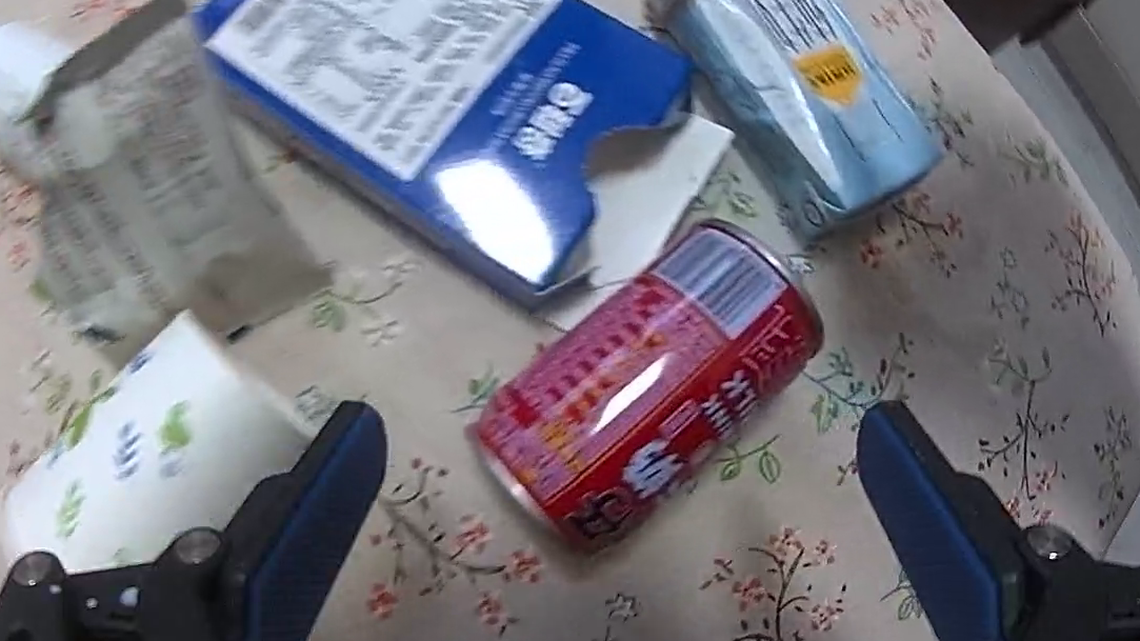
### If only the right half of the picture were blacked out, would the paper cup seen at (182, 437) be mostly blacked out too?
no

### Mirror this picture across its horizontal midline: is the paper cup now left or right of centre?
left

